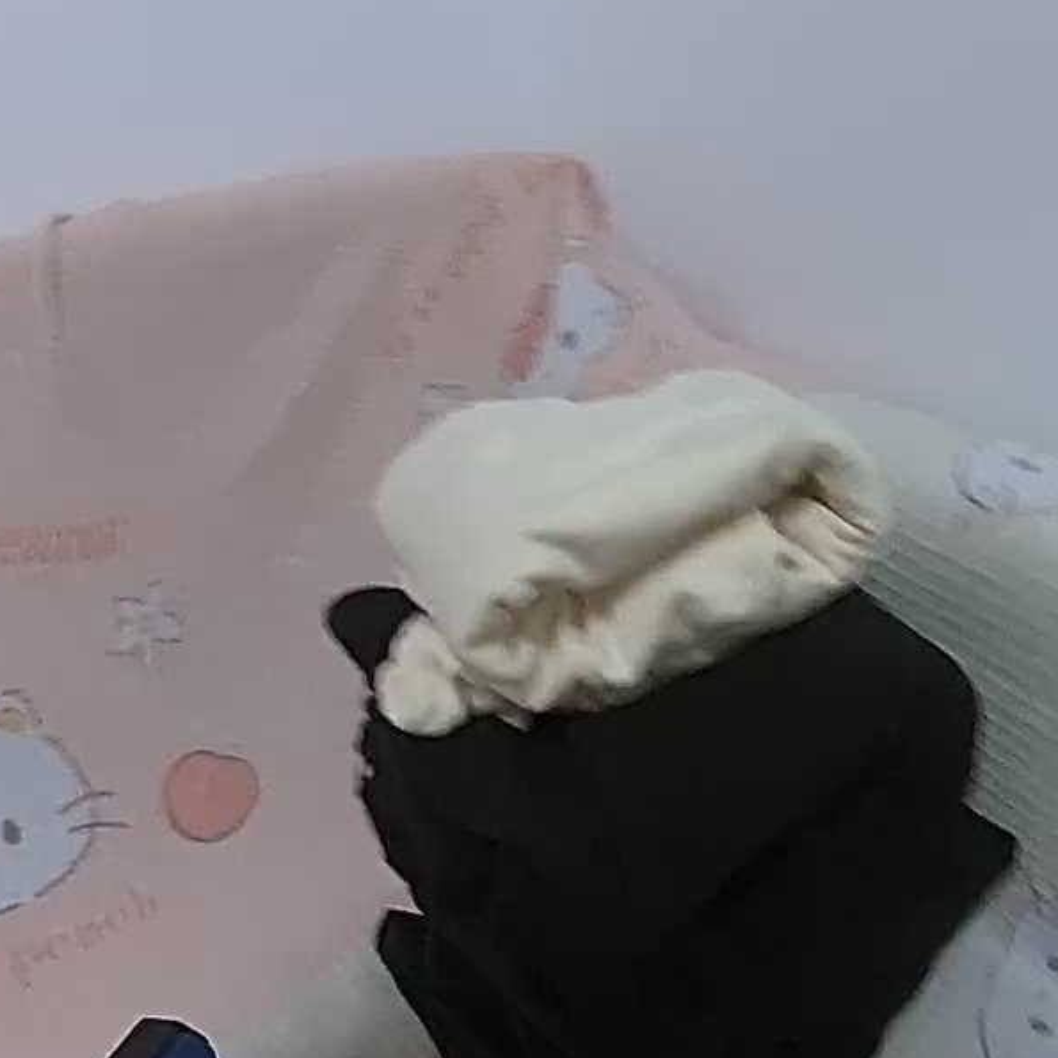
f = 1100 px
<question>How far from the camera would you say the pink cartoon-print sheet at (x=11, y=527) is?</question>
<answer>64.5 centimetres</answer>
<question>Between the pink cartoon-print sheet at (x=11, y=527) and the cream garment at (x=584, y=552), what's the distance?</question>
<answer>49.5 centimetres</answer>
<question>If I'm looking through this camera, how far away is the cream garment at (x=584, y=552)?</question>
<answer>39.7 centimetres</answer>
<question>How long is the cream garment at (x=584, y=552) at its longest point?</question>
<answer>19.7 centimetres</answer>
